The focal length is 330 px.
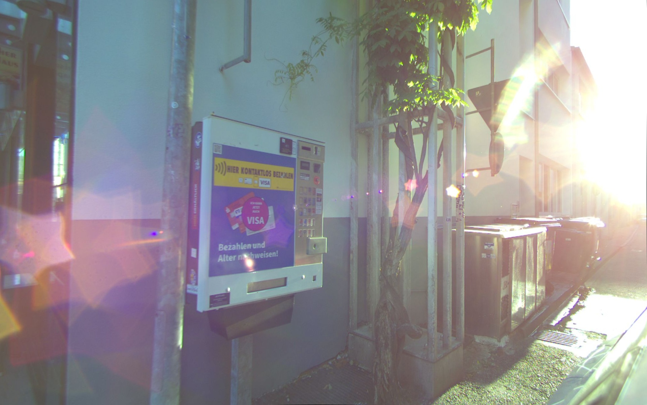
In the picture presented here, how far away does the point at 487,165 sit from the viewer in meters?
5.08

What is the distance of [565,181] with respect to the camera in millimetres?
11962

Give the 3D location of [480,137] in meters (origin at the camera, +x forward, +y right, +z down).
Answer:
(5.83, 2.80, -1.03)

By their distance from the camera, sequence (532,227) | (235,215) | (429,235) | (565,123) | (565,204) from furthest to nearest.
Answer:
1. (565,204)
2. (565,123)
3. (532,227)
4. (429,235)
5. (235,215)

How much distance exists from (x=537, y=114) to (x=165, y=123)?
9.10 meters

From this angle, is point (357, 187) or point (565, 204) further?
point (565, 204)

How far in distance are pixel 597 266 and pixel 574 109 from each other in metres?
5.65

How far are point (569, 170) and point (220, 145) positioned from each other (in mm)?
13833

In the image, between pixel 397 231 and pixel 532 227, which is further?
pixel 532 227

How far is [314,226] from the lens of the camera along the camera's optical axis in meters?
3.03

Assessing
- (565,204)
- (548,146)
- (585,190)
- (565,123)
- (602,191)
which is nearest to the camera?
(548,146)

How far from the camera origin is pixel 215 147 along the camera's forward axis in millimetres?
1849

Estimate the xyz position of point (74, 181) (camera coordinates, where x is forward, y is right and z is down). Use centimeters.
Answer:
(178, -131, -9)

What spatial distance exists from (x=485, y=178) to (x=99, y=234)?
5.89m

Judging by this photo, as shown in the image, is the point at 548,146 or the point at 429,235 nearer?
the point at 429,235

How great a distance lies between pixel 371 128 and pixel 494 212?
4163 millimetres

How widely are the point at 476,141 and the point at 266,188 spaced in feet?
15.6

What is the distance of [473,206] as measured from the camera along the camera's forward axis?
562 centimetres

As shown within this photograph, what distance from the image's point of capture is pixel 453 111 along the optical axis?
2.92 m

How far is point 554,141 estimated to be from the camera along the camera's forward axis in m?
9.91

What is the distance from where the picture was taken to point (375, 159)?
12.3 feet

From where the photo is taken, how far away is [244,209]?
1958 millimetres

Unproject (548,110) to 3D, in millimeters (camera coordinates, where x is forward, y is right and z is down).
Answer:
(9300, 6371, -2340)
